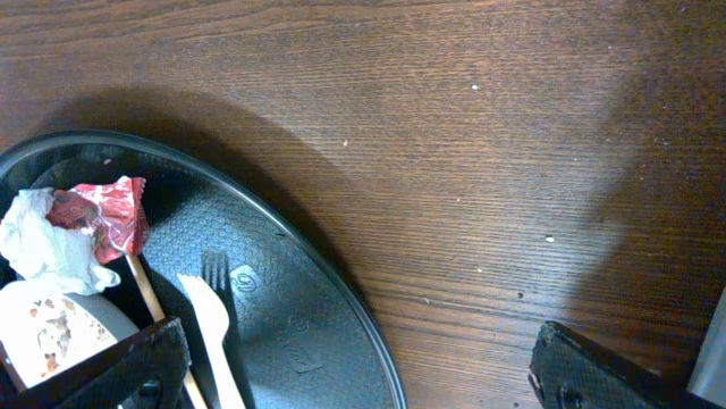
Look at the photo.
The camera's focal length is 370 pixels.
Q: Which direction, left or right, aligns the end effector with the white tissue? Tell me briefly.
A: Easy: left.
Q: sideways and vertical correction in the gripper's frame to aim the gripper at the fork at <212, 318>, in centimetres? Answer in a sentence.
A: The gripper should go 10.3 centimeters left and 10.7 centimeters down.
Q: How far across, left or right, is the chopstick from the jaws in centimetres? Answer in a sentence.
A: My estimate is 15.6 centimeters left.
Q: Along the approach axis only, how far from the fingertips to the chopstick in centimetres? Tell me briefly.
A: Around 14.1 centimeters forward.
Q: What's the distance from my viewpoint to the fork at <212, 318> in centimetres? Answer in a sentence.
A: Its depth is about 25.4 centimeters.
